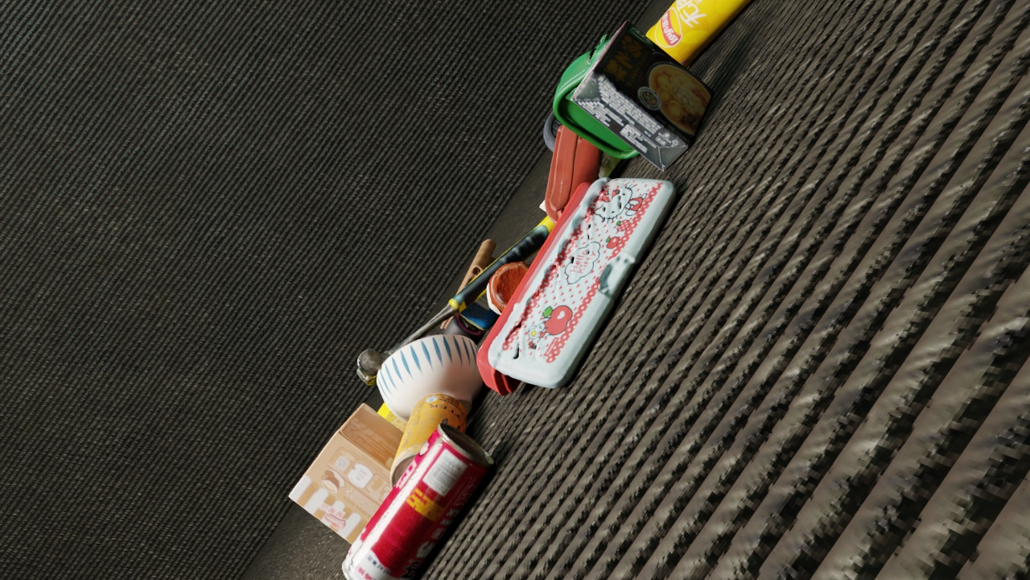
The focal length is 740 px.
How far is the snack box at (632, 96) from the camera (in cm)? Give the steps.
Opposite edges: (595, 58), (695, 136)
True size ≈ 12.2 cm
Size in pixels = √((695 - 595)² + (136 - 58)²) = 127 px
Distance from the camera = focal length · true size / size in pixels = 740 · 12.2 / 127 = 71.1 cm
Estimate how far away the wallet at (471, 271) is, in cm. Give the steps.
Opposite edges: (491, 239), (444, 329)
True size ≈ 14.4 cm
Size in pixels = √((491 - 444)² + (329 - 239)²) = 102 px
Distance from the camera = focal length · true size / size in pixels = 740 · 14.4 / 102 = 104.5 cm
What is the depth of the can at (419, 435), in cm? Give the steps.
Opposite edges: (390, 468), (469, 407)
True size ≈ 9.3 cm
Size in pixels = √((469 - 390)² + (468 - 407)²) = 100 px
Distance from the camera = focal length · true size / size in pixels = 740 · 9.3 / 100 = 68.8 cm
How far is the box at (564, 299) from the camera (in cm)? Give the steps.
Opposite edges: (639, 178), (506, 393)
True size ≈ 21.1 cm
Size in pixels = √((639 - 506)² + (393 - 178)²) = 253 px
Distance from the camera = focal length · true size / size in pixels = 740 · 21.1 / 253 = 61.7 cm
